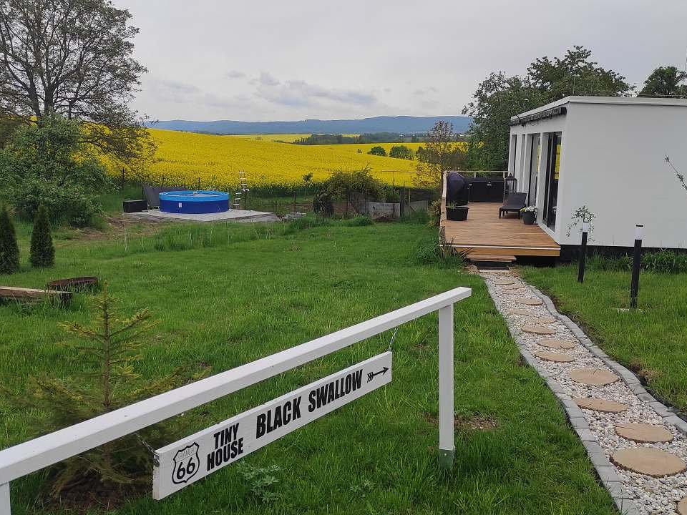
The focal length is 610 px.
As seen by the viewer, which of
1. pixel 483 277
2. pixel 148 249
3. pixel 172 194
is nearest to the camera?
pixel 483 277

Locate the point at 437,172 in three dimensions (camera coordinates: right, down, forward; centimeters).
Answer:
(418, -380, 2717)

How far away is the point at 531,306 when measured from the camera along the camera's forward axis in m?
7.63

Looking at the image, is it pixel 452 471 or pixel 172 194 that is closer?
pixel 452 471

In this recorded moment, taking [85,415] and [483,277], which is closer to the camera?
[85,415]

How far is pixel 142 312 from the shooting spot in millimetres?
2925

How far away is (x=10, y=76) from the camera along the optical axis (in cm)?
2425

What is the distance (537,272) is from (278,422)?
8661 millimetres

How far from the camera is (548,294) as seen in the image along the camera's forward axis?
27.4 feet

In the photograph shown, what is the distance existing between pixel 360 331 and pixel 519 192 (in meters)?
15.4

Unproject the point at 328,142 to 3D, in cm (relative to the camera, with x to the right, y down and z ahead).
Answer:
(-155, -1209, 6411)

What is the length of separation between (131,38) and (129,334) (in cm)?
2387

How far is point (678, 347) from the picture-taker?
554 cm

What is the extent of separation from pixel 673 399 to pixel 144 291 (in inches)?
252

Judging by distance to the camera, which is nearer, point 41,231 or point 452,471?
point 452,471

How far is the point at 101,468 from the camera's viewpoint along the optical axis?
108 inches

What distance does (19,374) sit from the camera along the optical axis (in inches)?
189

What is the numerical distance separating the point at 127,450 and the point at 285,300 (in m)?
4.69

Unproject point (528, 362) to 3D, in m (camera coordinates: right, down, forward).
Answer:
(1.61, 0.91, 5.33)

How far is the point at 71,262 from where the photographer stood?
11.1 metres

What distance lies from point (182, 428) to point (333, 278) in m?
6.17

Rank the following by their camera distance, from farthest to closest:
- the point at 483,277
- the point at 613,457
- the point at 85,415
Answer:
the point at 483,277, the point at 613,457, the point at 85,415

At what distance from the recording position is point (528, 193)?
16264 mm
